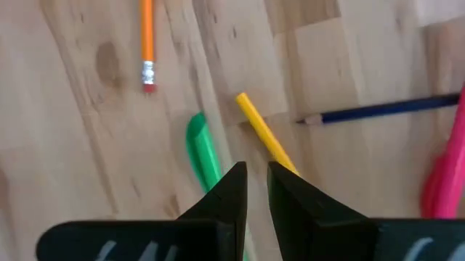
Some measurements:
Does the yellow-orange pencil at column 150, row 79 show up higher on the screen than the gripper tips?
yes

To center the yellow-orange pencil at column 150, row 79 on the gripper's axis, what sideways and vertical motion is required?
left: 6.6 centimetres; up: 3.4 centimetres

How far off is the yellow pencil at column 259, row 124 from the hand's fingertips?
4.6 centimetres

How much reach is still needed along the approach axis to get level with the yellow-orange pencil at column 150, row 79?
5.7 centimetres

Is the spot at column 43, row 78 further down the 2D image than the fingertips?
no

